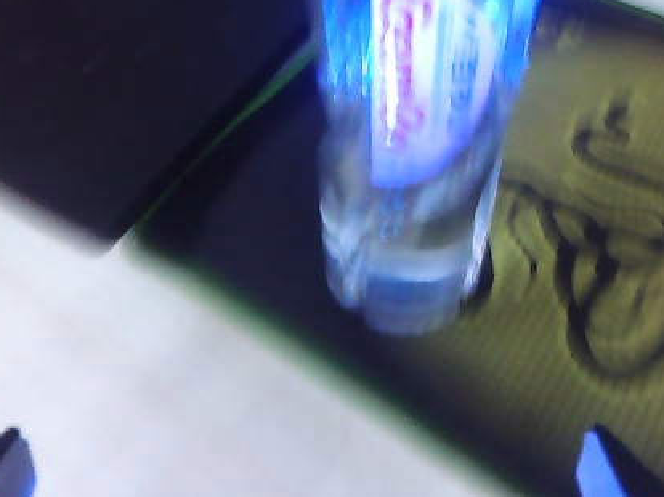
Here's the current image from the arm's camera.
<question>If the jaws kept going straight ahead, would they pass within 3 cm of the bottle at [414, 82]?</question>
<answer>Yes</answer>
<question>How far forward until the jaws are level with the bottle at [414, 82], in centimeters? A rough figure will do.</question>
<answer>Close to 9 cm.</answer>
